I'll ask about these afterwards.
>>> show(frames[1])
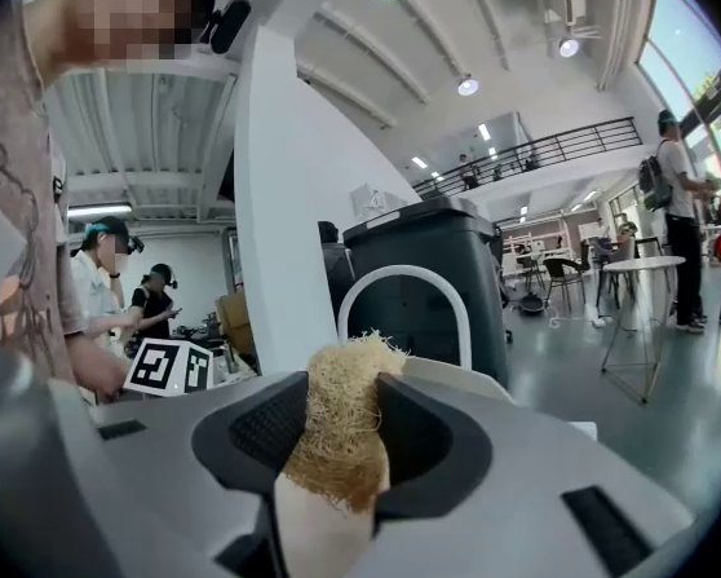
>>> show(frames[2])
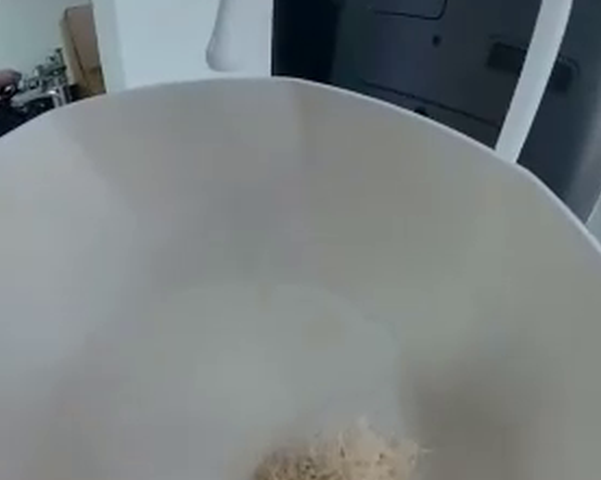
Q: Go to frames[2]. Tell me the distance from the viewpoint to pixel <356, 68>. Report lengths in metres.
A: 0.640 m
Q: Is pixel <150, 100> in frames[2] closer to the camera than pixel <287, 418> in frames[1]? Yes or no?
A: No
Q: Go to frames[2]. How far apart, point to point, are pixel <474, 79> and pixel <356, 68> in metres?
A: 0.238 m
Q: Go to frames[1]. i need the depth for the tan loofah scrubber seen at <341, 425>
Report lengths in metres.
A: 0.100 m
